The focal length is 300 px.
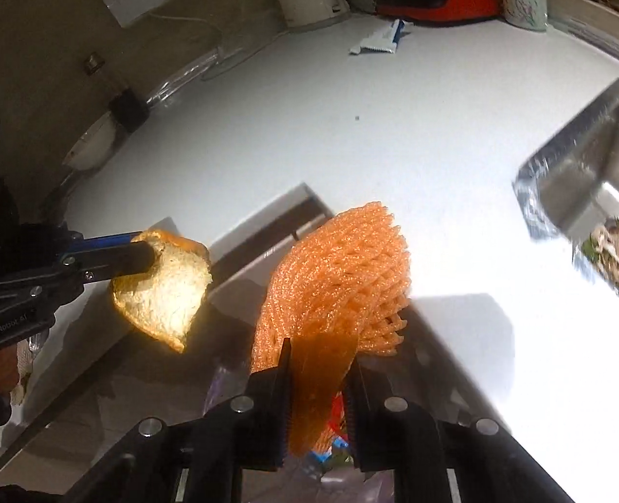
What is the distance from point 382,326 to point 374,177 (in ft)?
0.43

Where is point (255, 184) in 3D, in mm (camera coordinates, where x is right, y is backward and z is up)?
(-48, -257, 59)

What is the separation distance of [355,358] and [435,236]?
0.334 feet

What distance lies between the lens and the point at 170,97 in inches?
23.29

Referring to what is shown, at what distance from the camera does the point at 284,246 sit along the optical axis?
0.29m

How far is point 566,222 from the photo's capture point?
14.1 centimetres

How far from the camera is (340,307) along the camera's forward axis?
112mm

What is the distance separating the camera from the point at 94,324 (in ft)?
0.80

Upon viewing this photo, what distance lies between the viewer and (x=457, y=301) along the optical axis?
0.14m

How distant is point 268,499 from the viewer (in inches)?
10.43

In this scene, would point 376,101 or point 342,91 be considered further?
point 342,91

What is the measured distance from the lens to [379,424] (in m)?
0.07

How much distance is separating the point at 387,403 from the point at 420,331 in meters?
0.09

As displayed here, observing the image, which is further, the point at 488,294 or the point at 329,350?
the point at 488,294

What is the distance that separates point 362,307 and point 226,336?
10.33 inches

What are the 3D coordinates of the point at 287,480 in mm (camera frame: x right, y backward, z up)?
(-33, -332, -321)

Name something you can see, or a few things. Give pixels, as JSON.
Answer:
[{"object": "orange foam fruit net", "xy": [340, 283]}]

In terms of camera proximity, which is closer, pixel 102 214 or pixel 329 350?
pixel 329 350
